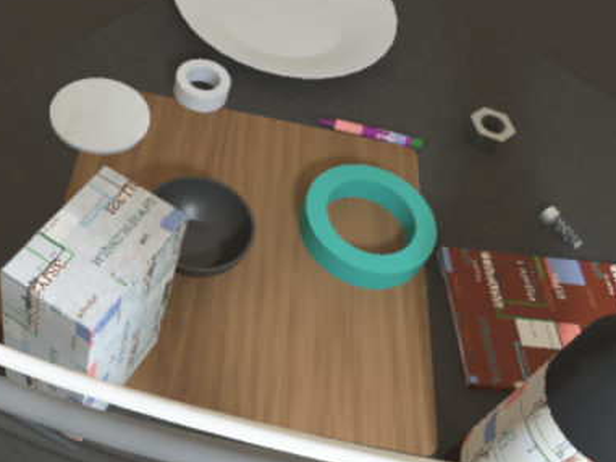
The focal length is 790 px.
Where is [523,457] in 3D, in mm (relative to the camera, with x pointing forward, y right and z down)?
(487, 119, 127)

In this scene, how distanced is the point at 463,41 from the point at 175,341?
0.495m

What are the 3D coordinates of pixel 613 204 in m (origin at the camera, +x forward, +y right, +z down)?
(0.794, 0.281, -0.027)

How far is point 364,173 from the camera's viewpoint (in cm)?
69.9

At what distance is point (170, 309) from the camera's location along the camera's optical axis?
0.599 m

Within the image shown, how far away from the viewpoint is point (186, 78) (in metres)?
0.717

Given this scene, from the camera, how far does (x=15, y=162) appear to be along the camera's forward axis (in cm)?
63.7

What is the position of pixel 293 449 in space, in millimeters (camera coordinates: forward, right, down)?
(236, -5, 62)

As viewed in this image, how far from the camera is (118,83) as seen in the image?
0.712m

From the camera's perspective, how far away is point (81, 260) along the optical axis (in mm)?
420

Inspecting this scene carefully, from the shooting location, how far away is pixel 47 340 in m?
0.433

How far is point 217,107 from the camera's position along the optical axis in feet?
2.390

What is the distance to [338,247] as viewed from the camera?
25.39 inches
